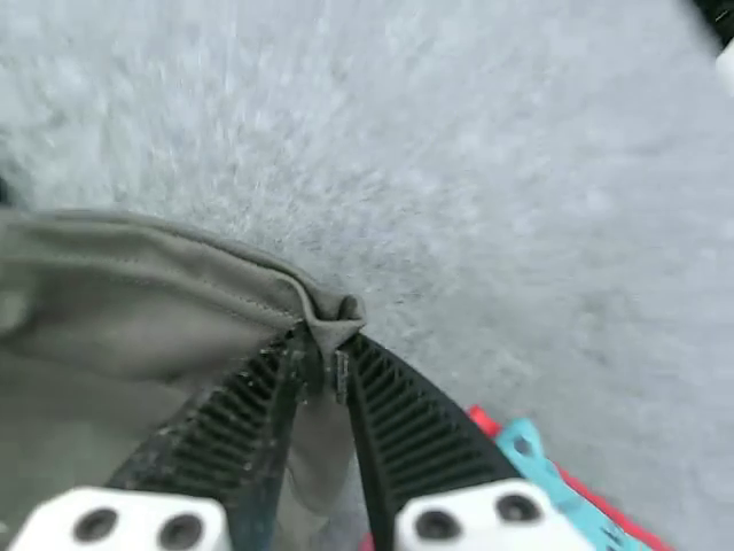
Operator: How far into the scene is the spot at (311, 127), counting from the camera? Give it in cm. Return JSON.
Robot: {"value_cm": 26.2}
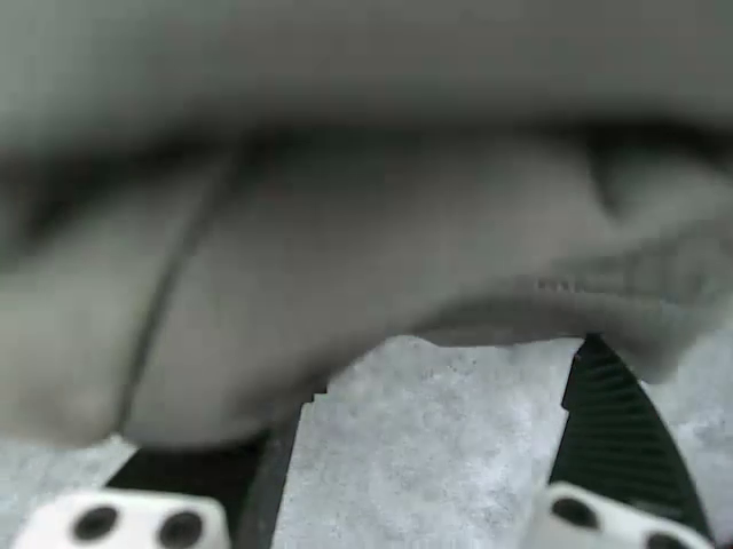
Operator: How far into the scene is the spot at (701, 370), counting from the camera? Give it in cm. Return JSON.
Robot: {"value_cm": 15.5}
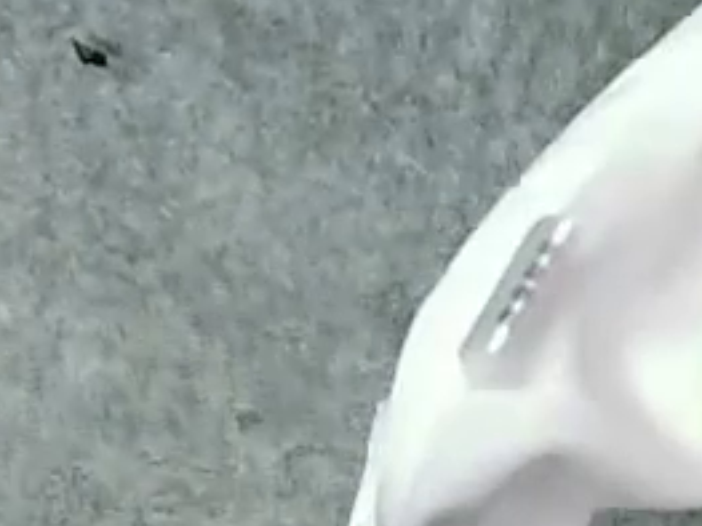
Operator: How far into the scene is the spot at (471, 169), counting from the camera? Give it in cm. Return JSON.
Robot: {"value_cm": 21.1}
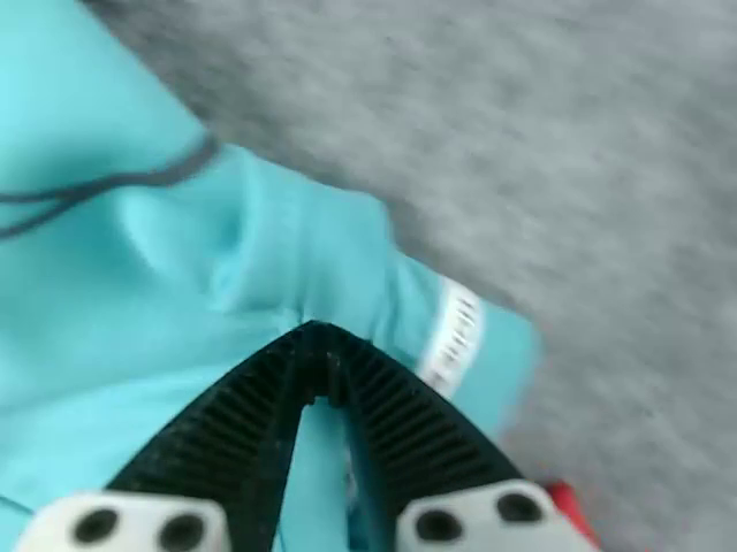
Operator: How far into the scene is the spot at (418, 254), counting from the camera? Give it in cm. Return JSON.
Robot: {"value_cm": 12.2}
